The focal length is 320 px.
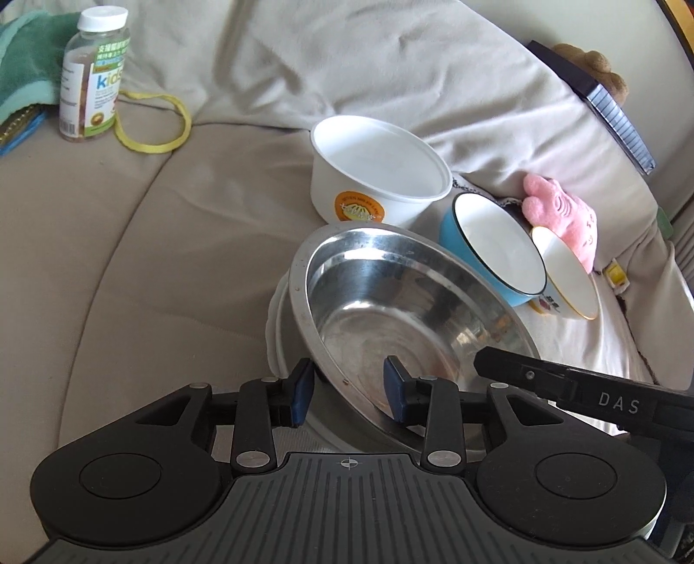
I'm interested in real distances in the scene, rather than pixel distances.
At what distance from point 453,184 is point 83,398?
1.839ft

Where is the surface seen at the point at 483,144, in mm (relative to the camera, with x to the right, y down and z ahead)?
(229, -240, 478)

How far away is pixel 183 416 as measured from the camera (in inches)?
2.87

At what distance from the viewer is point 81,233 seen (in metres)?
0.224

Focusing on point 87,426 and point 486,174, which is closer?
point 87,426

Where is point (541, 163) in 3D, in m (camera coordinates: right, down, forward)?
(0.375, -0.239, 0.517)

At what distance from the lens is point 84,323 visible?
0.640ft

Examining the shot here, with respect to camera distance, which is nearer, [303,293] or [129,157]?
[303,293]

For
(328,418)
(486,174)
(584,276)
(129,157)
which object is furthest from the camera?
(486,174)

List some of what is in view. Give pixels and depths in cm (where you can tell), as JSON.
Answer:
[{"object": "white flowered plate", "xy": [278, 330]}, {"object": "blue bowl", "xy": [490, 247], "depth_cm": 37.2}, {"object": "lined notebook", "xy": [607, 109]}, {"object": "white tub", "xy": [378, 174], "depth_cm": 36.5}, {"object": "steel bowl", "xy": [391, 304], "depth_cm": 21.2}, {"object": "yellow-rimmed bowl", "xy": [568, 278], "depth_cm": 41.8}]

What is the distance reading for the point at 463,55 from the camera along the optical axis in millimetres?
373

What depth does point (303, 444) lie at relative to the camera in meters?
0.198

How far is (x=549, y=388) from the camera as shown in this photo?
0.136 m

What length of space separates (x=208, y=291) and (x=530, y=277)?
33.6 cm

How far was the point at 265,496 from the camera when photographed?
50 millimetres

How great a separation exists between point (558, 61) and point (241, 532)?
0.781 metres

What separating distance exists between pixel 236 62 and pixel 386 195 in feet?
1.119

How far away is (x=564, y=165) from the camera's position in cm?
52.3
